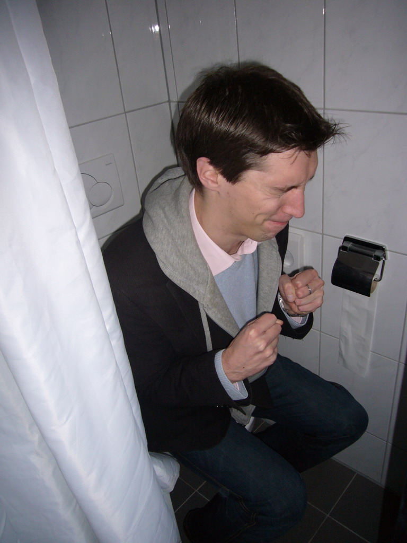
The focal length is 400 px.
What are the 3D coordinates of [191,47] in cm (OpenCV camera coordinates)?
(-4, -72, 128)

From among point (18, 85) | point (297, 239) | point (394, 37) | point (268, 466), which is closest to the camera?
point (18, 85)

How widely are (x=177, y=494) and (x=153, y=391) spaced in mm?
723

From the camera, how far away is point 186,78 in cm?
135

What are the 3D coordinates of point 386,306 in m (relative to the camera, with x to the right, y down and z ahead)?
(0.53, 0.10, 1.17)

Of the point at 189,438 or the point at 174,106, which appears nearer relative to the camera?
the point at 189,438

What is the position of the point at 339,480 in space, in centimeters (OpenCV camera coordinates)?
(52, 79, 152)

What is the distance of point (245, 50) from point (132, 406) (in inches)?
39.4

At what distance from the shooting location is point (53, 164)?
55 centimetres

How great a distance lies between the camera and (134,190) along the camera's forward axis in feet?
4.78

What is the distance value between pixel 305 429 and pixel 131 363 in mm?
614

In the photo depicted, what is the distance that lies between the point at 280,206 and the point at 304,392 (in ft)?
2.08

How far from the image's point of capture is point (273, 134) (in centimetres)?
85

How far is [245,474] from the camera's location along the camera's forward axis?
1035mm

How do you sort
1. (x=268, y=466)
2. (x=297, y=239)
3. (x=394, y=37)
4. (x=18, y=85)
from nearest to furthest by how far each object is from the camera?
(x=18, y=85), (x=394, y=37), (x=268, y=466), (x=297, y=239)

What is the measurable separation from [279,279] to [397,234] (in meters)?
0.34

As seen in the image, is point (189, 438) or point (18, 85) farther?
point (189, 438)

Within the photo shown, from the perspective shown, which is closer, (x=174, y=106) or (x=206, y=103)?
(x=206, y=103)

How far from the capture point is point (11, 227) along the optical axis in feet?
1.74

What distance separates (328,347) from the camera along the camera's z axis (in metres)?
1.41

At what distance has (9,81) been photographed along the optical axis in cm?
48

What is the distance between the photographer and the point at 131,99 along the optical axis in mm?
1340

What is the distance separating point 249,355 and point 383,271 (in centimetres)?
47
